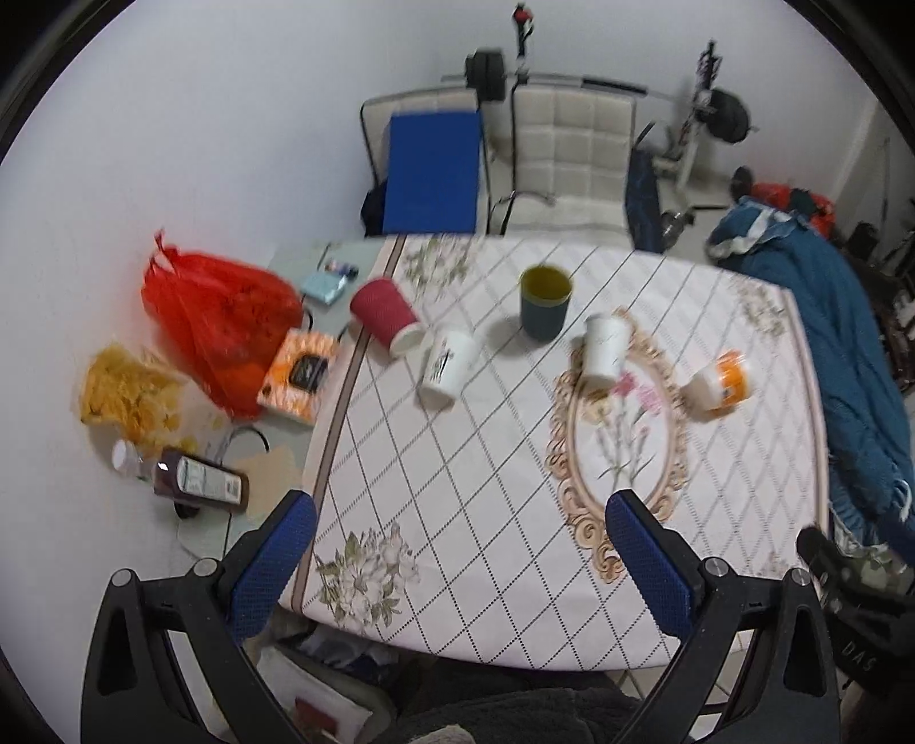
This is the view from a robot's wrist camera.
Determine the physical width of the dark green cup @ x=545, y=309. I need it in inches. Roughly 2.5 inches.
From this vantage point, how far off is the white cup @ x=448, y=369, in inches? Roughly 18.0 inches.
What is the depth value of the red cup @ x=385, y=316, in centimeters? Roughly 49.6 centimeters.
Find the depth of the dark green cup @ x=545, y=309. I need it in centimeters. Roughly 44.0 centimeters.
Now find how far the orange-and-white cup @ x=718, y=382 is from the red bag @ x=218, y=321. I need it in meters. Roughly 0.738 meters.
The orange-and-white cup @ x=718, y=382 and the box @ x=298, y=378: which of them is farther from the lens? The box.
